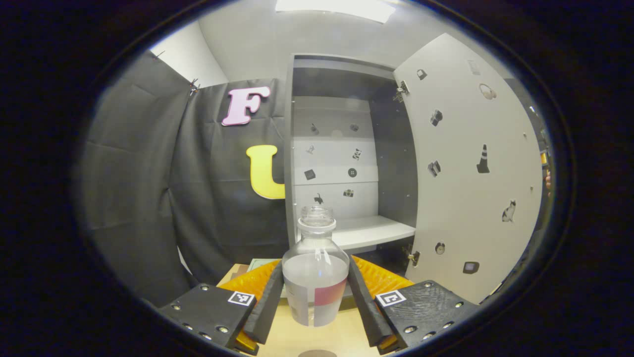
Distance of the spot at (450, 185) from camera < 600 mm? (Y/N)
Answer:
Y.
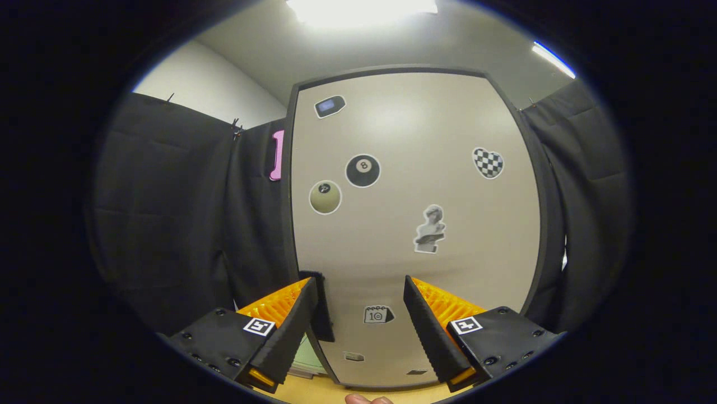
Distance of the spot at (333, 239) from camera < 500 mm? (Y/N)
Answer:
Y.
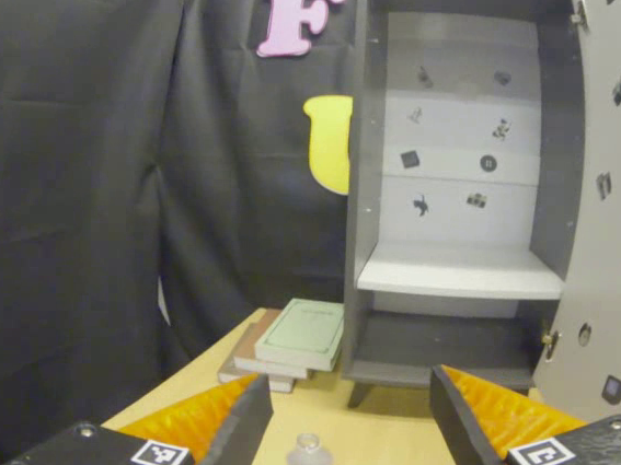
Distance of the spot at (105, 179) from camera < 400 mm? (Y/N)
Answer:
N.
